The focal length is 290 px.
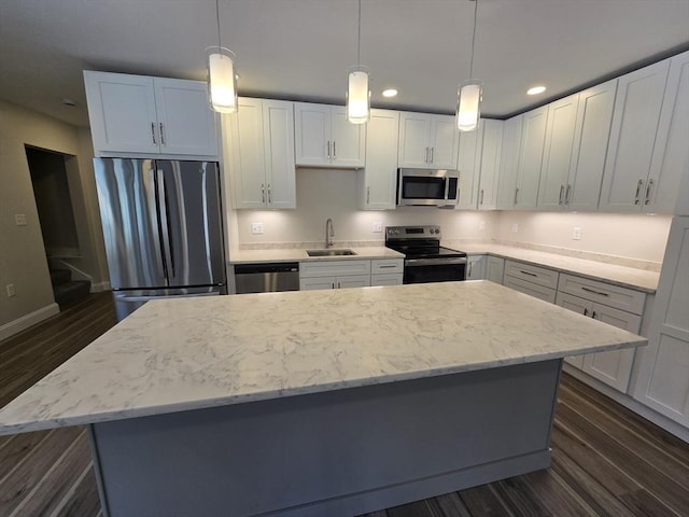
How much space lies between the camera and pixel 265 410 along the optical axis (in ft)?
3.89

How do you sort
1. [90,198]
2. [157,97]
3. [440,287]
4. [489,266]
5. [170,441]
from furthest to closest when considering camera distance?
[90,198]
[489,266]
[157,97]
[440,287]
[170,441]

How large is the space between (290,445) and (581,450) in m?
1.82

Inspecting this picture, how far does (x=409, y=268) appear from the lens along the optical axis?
10.9 ft

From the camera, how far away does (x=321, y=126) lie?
311 cm

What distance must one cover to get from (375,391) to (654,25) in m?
2.71

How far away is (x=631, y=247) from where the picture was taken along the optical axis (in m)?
2.67

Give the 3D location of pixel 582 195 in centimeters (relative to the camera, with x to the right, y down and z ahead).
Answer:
(220, -58, 272)

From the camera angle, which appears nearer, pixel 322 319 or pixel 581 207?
pixel 322 319

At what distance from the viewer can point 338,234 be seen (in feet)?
12.2

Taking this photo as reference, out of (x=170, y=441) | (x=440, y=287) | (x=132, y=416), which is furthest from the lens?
(x=440, y=287)

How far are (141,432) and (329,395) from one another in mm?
700

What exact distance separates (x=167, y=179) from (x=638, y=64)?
12.8 feet

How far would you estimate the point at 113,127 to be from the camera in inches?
96.2

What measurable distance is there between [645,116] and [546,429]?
94.6 inches

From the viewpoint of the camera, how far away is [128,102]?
245cm

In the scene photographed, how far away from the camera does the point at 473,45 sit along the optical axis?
2021 mm

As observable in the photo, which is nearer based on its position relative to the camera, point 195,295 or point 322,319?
point 322,319

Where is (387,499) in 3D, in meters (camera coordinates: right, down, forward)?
(0.21, 1.16, 1.43)

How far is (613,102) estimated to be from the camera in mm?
2432

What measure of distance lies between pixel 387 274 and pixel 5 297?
425 cm

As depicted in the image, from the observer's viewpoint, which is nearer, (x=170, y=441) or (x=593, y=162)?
(x=170, y=441)

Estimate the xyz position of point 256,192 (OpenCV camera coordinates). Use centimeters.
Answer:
(-91, -69, 306)
